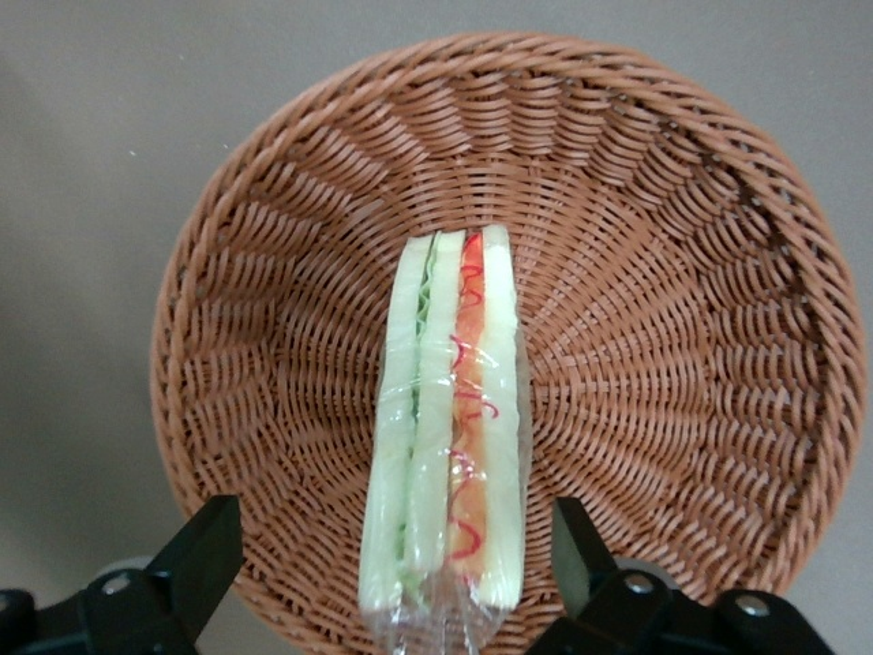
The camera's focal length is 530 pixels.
Query: Distance, please: fingertips to the sandwich at column 449, row 423. [inches] A rough figure will do. Reply in plain English.
Result: The straight-line distance between the gripper tips and the sandwich at column 449, row 423 is 1 in.
